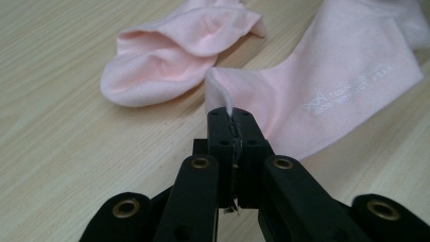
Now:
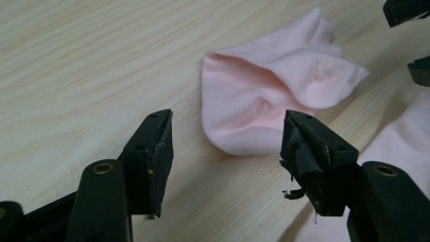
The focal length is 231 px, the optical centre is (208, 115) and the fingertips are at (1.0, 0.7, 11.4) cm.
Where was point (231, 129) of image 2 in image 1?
[125, 86]
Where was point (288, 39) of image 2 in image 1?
[188, 7]
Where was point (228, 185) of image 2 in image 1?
[134, 137]
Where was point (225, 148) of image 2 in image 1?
[118, 101]
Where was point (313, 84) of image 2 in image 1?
[207, 37]
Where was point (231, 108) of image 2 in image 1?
[126, 69]
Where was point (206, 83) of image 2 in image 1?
[115, 58]
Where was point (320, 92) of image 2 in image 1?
[211, 42]
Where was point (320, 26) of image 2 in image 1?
out of view
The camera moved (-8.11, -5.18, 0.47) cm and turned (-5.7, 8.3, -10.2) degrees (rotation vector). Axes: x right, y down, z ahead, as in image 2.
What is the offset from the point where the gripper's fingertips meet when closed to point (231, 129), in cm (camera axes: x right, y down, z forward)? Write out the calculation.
Match in image 1: (125, 86)
Lens distortion: small
Without the rotation = (125, 86) rotated by (5.7, -8.3, 10.2) degrees = (92, 41)
Disparity in x = 92 - 231 = -139 px
Pixels from centre = 92 - 208 = -116 px
Depth = (focal length * move right - pixels from centre * move ahead) / disparity = (231 * (-8.11) - (-116) * 0.47) / (-139) = (-1873.41 - (-54.52)) / (-139) = -1818.89 / (-139) = 13.1 cm
Right of the camera = (x - centre x) * depth / focal length = (231 - 208) * 13.1 / 231 = 1.3 cm
Down from the camera = (y - centre y) * depth / focal length = (129 - 115) * 13.1 / 231 = 0.8 cm
Offset = (right, down, depth) - fingertips = (1.3, 0.8, 13.1) - (1.0, 0.7, 11.4) = (0.3, 0.1, 1.7) cm
Between the fingers? no
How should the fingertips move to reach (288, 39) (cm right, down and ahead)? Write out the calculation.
Match in image 1: (188, 7)
Lens distortion: small
Without the rotation = (188, 7) rotated by (5.7, -8.3, 10.2) degrees = (175, -30)
Disparity in x = 175 - 288 = -113 px
Pixels from centre = 175 - 208 = -33 px
Depth = (focal length * move right - pixels from centre * move ahead) / disparity = (231 * (-8.11) - (-33) * 0.47) / (-113) = (-1873.41 - (-15.51)) / (-113) = -1857.9 / (-113) = 16.4 cm
Right of the camera = (x - centre x) * depth / focal length = (288 - 208) * 16.4 / 231 = 5.7 cm
Down from the camera = (y - centre y) * depth / focal length = (39 - 115) * 16.4 / 231 = -5.4 cm
Offset = (right, down, depth) - fingertips = (5.7, -5.4, 16.4) - (1.0, 0.7, 11.4) = (4.7, -6.1, 5.0) cm
Between the fingers? no
